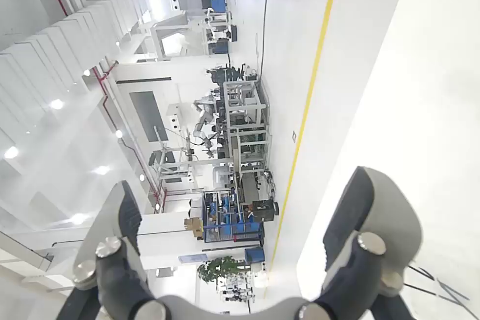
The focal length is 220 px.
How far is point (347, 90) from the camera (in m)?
1.576
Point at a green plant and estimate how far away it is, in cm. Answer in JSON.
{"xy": [223, 266], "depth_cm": 562.3}
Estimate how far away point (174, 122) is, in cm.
764.1
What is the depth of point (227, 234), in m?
5.530
